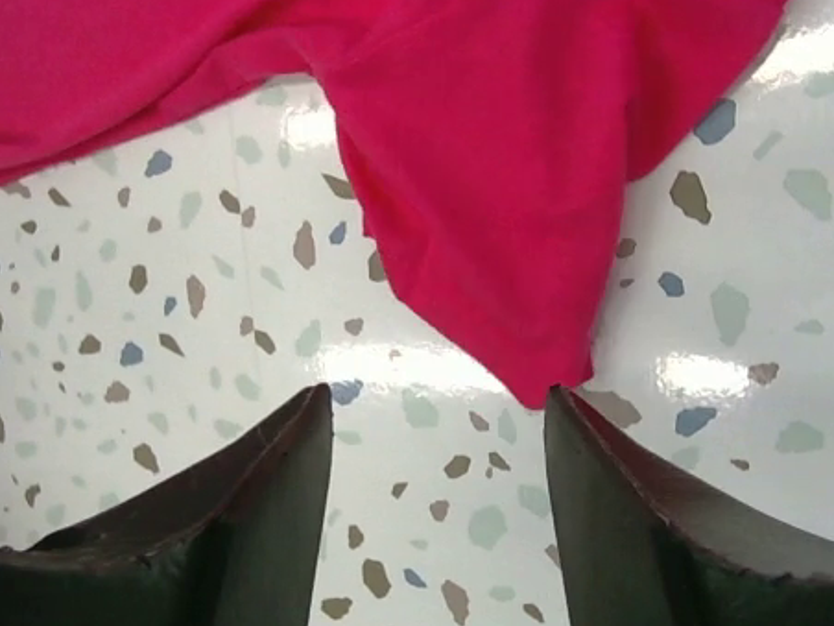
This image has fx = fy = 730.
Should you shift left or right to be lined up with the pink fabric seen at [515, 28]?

Should be right.

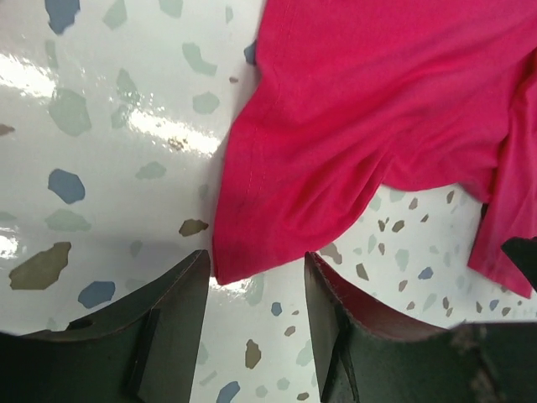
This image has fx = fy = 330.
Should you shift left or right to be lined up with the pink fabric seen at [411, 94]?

Should be right.

